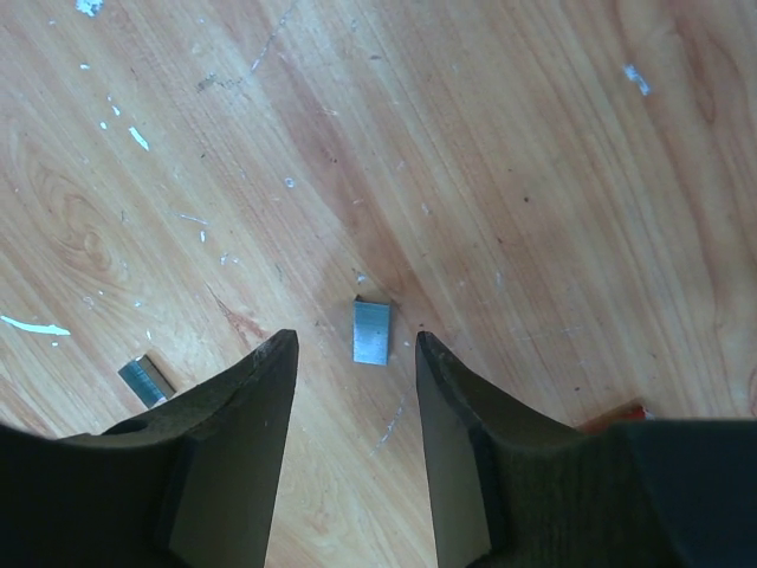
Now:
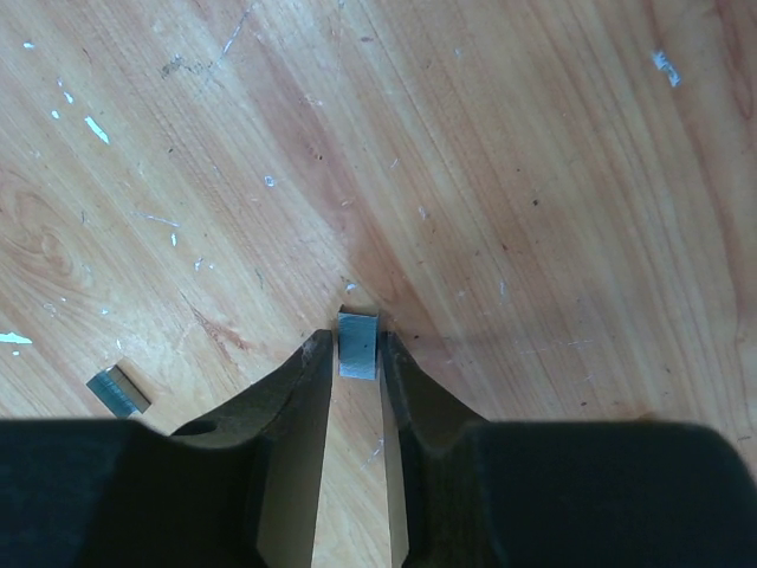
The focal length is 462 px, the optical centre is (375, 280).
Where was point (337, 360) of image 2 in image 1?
[348, 348]
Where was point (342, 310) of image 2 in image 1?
[358, 299]
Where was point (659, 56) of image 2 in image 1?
[630, 69]
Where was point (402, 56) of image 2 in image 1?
[407, 71]
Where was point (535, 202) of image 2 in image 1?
[526, 199]
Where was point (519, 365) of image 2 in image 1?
[516, 351]
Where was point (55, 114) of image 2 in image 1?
[103, 125]
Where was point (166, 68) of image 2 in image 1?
[201, 84]
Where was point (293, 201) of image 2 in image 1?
[310, 200]
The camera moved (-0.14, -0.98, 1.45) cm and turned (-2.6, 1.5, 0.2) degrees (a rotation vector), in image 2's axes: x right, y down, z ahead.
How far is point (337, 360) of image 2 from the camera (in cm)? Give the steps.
Match in image 1: (348, 348)
Lens distortion: small
With the camera's turn undone = (348, 348) rotated by (2.6, -1.5, -0.2) degrees = (336, 327)
Disparity in y = 327 - 360 = -33 px
Pixels from centre = 327 - 280 = 47 px
Depth = (focal length × move down - pixels from centre × move ahead) / disparity = (462 × (-0.98) - 47 × 1.45) / (-33) = (-452.76 - 68.15) / (-33) = -520.91 / (-33) = 15.8 cm
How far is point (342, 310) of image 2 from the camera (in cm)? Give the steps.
Match in image 1: (358, 299)
Lens distortion: small
With the camera's turn undone = (358, 299) rotated by (2.6, -1.5, -0.2) degrees = (346, 278)
Disparity in y = 278 - 310 = -32 px
Pixels from centre = 278 - 280 = -2 px
Depth = (focal length × move down - pixels from centre × move ahead) / disparity = (462 × (-0.98) - (-2) × 1.45) / (-32) = (-452.76 - (-2.9)) / (-32) = -449.86 / (-32) = 14.1 cm
